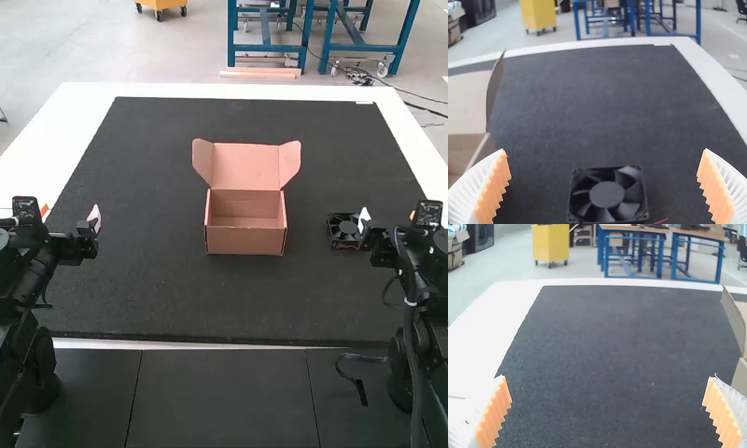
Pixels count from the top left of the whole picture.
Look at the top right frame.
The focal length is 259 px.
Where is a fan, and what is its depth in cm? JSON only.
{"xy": [609, 195], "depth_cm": 29.6}
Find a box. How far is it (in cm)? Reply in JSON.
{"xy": [466, 117], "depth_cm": 34.4}
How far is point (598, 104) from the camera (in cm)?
55.8
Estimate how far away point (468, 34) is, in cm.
534.4
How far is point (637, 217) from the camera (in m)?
0.264
